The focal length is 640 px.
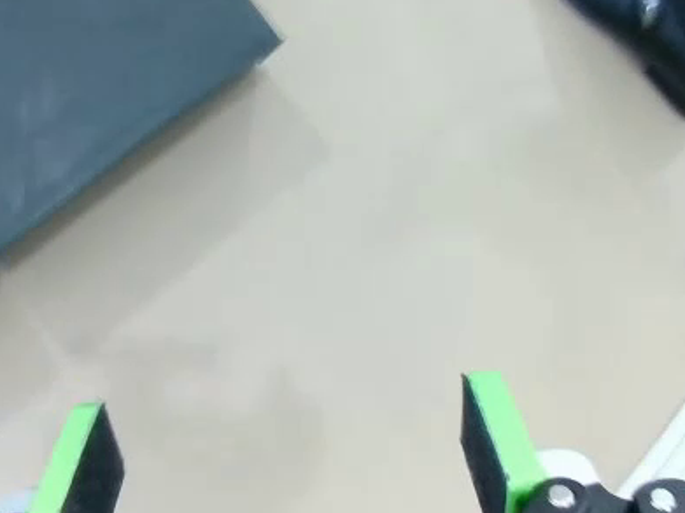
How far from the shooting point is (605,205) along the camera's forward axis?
1.528ft

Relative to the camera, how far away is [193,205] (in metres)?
0.393

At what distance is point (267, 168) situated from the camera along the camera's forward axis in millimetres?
409

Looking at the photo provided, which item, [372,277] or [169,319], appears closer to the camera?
[169,319]

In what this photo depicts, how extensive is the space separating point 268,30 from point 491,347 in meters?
0.251

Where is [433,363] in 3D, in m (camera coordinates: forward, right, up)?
(0.411, 0.060, -0.070)

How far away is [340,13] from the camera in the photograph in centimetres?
44.3

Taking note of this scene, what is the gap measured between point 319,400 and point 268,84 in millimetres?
211

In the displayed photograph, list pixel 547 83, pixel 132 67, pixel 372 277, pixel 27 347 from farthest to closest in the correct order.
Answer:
1. pixel 547 83
2. pixel 372 277
3. pixel 27 347
4. pixel 132 67

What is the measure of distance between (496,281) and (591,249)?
0.087m

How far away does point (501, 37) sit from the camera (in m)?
0.472

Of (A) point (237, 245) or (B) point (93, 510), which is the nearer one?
(B) point (93, 510)

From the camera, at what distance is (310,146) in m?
0.418

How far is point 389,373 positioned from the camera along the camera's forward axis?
15.89 inches

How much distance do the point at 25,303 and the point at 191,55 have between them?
0.182 meters

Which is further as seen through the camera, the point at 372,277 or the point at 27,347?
the point at 372,277

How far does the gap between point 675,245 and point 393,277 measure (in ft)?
0.820

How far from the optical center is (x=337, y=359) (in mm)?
397

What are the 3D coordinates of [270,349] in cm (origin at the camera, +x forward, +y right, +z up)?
(38.9, -4.4, -5.8)

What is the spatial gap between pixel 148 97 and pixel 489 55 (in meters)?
0.267

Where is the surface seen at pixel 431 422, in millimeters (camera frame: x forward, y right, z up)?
(404, 59, -108)

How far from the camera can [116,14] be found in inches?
12.76

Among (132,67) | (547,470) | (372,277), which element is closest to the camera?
(547,470)
